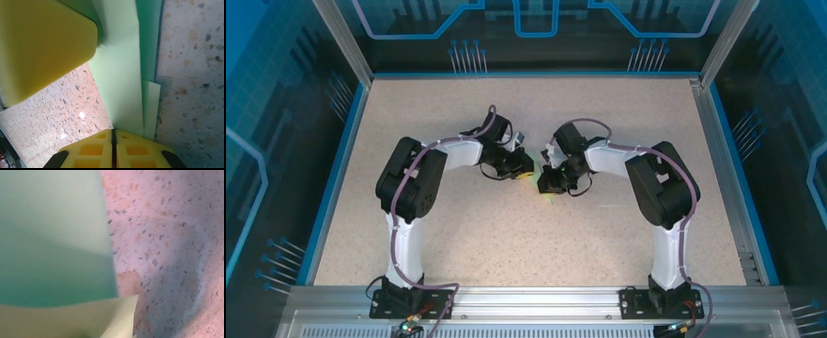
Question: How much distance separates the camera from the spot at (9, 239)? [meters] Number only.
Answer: 0.066

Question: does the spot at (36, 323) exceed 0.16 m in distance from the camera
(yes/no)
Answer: no

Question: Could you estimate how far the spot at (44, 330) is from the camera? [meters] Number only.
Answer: 0.080

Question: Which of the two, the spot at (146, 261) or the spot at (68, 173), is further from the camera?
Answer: spot at (146, 261)

